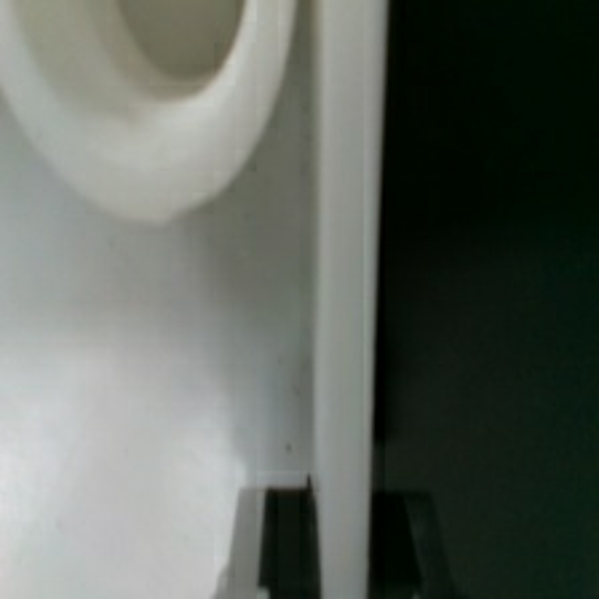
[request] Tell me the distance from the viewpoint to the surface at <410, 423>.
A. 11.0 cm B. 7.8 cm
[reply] B.
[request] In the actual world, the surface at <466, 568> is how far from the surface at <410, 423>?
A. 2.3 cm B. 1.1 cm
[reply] A.
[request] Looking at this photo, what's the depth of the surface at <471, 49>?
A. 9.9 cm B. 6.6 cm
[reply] B.
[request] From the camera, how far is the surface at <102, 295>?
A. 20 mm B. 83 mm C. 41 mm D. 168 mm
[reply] B.
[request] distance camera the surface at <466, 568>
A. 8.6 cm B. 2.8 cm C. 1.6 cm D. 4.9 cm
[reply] A.
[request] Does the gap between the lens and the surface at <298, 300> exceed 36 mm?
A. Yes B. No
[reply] A.
